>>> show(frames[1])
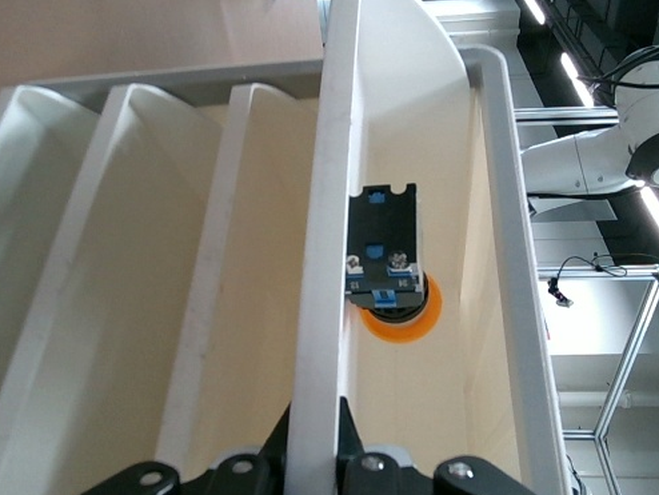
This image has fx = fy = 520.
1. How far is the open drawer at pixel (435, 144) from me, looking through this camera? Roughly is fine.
Around 30 cm.
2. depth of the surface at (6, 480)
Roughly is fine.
Around 20 cm.
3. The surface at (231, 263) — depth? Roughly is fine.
Around 24 cm.
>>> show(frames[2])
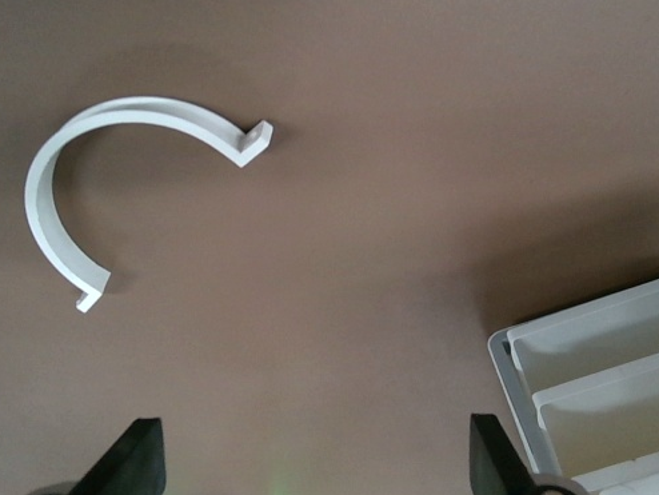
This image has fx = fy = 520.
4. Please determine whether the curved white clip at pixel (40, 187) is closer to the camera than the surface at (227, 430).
Yes.
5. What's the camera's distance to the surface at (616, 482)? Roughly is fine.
Around 33 cm.
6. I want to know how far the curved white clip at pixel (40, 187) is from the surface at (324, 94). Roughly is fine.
Around 19 cm.
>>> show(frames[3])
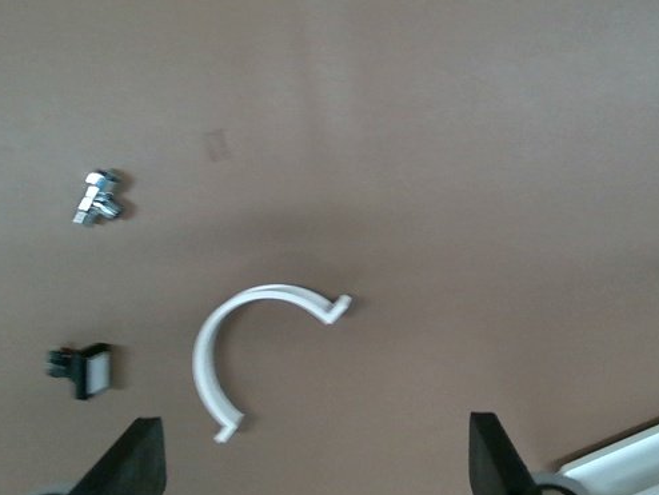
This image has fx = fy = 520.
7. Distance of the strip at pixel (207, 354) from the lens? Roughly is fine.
Around 53 cm.
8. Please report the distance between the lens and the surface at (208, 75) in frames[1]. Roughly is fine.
Around 28 cm.
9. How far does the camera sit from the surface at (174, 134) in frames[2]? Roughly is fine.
Around 33 cm.
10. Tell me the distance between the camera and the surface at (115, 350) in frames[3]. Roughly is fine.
Around 56 cm.
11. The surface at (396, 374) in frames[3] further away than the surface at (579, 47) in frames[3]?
Yes.
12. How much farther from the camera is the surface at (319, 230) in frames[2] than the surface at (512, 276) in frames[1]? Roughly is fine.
18 cm.
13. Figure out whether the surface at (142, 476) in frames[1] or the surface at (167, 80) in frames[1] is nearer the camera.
The surface at (142, 476) in frames[1].
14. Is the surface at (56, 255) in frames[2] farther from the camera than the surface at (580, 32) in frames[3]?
No.
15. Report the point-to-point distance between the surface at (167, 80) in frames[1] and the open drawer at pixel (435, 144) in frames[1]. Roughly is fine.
Around 16 cm.
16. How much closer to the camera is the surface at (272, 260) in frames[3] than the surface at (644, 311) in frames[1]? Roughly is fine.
148 cm.
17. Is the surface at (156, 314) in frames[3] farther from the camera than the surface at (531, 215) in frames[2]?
Yes.
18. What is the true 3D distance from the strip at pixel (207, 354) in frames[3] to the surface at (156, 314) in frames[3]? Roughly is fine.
Around 7 cm.
